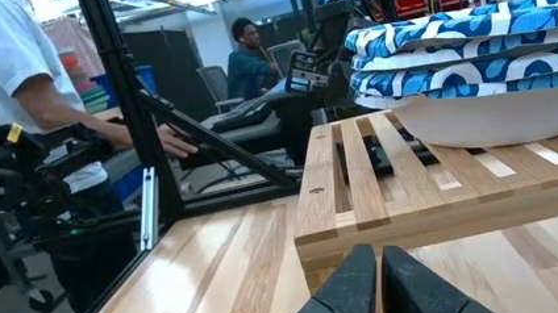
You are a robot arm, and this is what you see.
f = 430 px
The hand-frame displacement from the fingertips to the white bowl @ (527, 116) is 8.2 cm to the right, 1.6 cm up and 11.6 cm forward.
